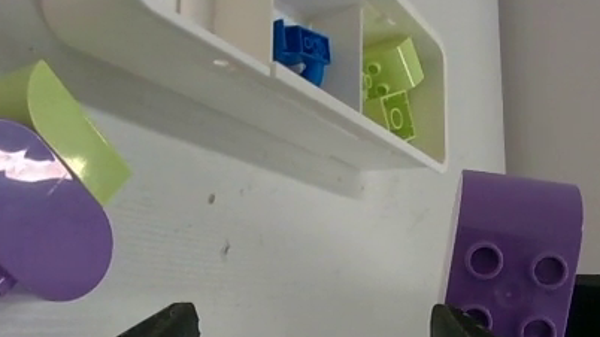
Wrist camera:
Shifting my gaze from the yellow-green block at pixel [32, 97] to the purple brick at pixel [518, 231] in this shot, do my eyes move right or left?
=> right
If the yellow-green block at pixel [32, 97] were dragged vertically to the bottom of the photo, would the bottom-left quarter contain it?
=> yes
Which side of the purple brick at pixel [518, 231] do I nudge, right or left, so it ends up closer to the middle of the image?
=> right
